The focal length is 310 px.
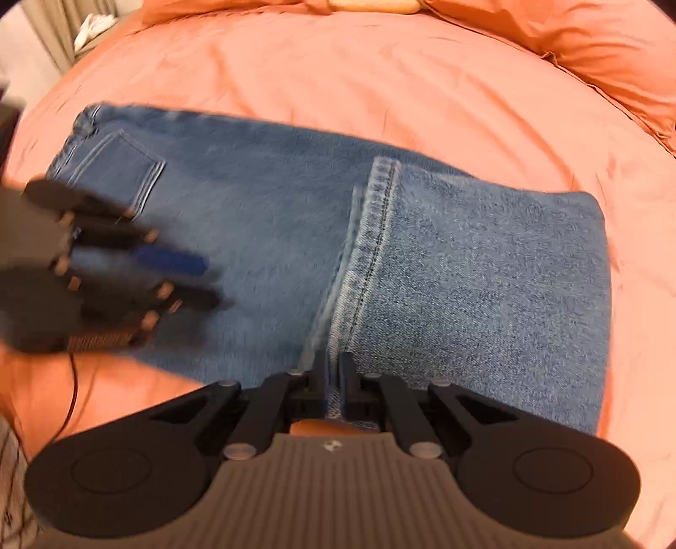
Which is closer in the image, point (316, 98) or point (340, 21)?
point (316, 98)

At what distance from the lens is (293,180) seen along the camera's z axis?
268 mm

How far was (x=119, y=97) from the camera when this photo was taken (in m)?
0.40

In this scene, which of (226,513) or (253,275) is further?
(253,275)

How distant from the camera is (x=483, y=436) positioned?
5.9 cm

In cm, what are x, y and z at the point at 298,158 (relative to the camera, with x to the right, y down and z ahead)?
(-4.0, -12.2, 27.7)

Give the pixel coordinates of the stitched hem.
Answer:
(372, 253)

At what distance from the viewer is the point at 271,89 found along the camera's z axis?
342mm

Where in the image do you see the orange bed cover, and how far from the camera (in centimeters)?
[338, 71], 34.8 centimeters

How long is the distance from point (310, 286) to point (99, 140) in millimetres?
330

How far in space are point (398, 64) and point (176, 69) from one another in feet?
1.27

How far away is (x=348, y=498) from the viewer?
4.4 centimetres

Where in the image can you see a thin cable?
(74, 392)

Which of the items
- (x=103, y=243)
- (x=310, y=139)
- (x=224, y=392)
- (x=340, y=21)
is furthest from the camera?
(x=340, y=21)

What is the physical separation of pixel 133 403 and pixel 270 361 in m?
0.14

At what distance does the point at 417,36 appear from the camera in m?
0.38

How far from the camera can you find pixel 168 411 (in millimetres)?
66

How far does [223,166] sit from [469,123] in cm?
27.1

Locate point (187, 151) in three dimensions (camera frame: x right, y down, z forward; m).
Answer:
(-0.164, -0.145, 0.284)

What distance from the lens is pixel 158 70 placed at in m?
0.41
